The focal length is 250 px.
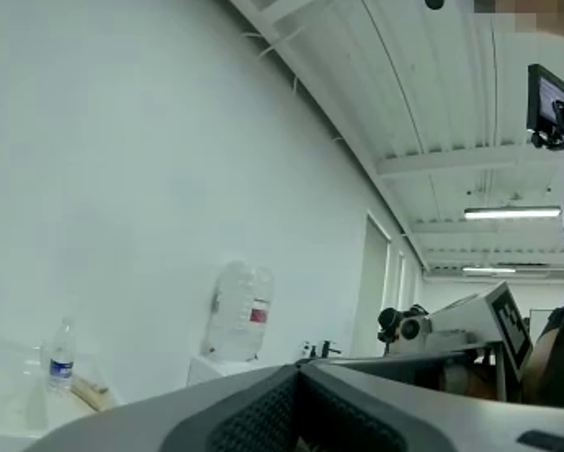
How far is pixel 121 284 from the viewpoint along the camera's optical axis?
2.780ft

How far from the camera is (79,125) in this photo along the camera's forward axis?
764 millimetres

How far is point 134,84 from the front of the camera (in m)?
0.934

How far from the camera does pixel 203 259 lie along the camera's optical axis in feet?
3.730

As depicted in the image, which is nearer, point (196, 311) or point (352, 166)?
point (196, 311)

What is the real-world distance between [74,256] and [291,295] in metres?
1.239

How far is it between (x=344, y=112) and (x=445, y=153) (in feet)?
3.782

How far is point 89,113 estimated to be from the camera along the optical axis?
79.2cm

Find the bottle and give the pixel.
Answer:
(62, 361)

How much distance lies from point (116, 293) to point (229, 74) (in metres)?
1.310

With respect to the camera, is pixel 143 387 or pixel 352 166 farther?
pixel 352 166

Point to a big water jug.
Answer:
(236, 311)

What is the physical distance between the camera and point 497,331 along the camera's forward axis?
12.7 cm

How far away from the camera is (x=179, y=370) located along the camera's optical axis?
0.955 metres

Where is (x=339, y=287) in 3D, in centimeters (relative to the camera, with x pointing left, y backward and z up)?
(-50.9, -210.8, -54.6)

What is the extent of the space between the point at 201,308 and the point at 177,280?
0.601 feet

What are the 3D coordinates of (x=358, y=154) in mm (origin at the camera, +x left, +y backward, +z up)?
(-777, -2419, 738)

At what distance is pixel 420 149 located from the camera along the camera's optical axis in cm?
233.7

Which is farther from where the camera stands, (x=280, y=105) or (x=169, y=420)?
(x=280, y=105)
